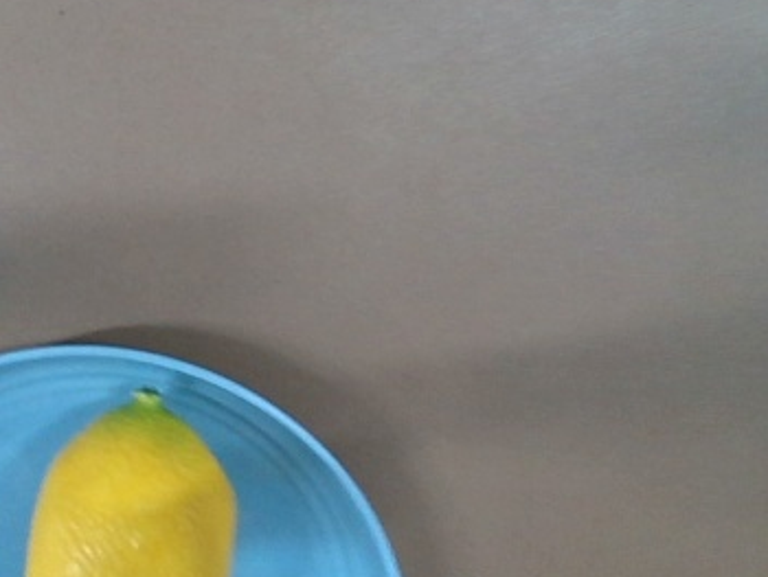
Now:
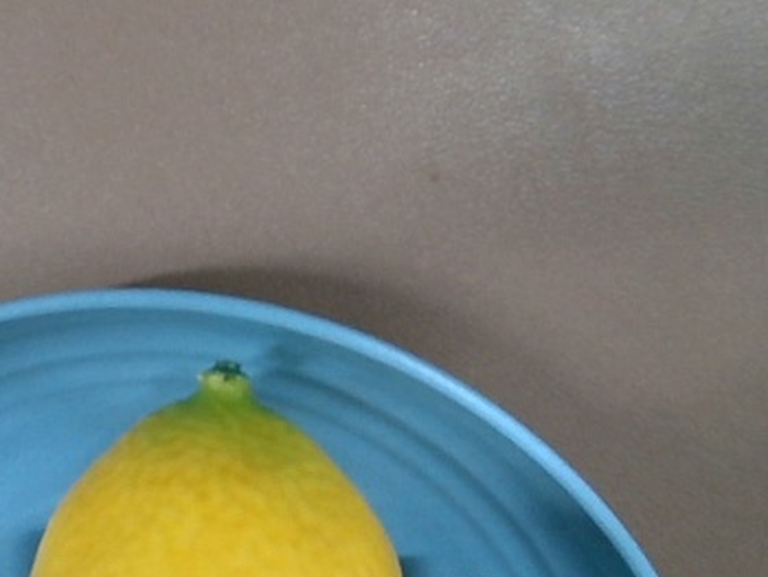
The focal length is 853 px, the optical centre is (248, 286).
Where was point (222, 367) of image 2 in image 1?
[146, 389]
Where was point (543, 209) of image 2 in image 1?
[337, 301]
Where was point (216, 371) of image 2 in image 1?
[143, 391]
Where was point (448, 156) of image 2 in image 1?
[285, 268]
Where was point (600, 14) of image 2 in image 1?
[374, 193]
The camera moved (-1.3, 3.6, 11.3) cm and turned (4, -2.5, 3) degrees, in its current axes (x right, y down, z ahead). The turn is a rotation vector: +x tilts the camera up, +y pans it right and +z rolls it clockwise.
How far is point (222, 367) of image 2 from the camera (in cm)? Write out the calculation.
Same point in image 1: (146, 389)
Lens distortion: small
With the camera's turn undone = (146, 389) rotated by (-4, 2.5, -3) degrees = (190, 454)
Disparity in y = 454 - 367 = 87 px
Pixels from centre = 454 - 286 = 168 px
Depth = (focal length * move down - pixels from centre * move ahead) / disparity = (853 * 3.6 - 168 * 11.3) / 87 = (3070.8 - 1898.4) / 87 = 1172.4 / 87 = 13.5 cm
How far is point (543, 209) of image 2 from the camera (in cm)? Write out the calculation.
Same point in image 1: (337, 301)
Lens distortion: small
With the camera's turn undone = (337, 301) rotated by (-4, 2.5, -3) degrees = (377, 355)
Disparity in x = 377 - 543 = -166 px
Pixels from centre = 377 - 248 = 129 px
Depth = (focal length * move right - pixels from centre * move ahead) / disparity = (853 * (-1.3) - 129 * 11.3) / (-166) = (-1108.9 - 1457.7) / (-166) = -2566.6 / (-166) = 15.5 cm
